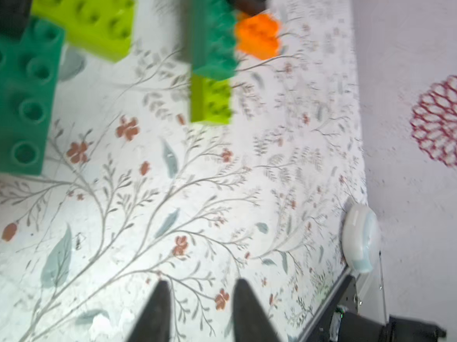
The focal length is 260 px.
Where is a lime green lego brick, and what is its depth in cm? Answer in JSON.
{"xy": [209, 92], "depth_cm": 20.9}
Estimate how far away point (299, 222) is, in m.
0.344
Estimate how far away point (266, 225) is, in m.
0.285
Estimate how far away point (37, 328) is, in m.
0.137
